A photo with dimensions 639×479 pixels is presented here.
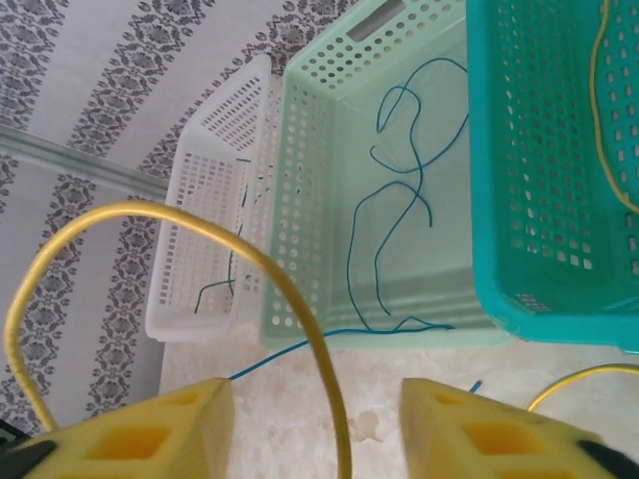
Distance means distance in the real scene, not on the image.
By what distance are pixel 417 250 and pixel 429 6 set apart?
23.7 cm

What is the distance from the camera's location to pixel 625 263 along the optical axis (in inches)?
9.96

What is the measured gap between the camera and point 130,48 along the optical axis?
1.835 feet

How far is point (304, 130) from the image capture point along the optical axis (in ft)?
1.607

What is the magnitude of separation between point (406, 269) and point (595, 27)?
0.236 meters

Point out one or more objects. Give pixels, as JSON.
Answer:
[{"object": "thin blue strand", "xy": [415, 195]}]

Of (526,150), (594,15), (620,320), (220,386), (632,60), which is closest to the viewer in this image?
(220,386)

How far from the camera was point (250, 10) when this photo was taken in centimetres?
50.3

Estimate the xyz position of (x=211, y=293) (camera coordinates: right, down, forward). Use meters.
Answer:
(-0.167, 0.083, 0.630)

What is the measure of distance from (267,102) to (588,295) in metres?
0.367

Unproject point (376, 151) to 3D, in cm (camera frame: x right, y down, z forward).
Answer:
(6.3, -9.7, 45.3)

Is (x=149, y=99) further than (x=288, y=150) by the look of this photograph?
Yes

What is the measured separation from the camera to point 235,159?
696mm

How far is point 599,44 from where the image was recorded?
0.298 metres

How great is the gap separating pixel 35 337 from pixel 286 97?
606 millimetres

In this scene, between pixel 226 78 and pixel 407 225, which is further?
pixel 226 78

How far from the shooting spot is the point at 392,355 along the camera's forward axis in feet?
1.227

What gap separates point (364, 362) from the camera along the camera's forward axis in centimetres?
39.8
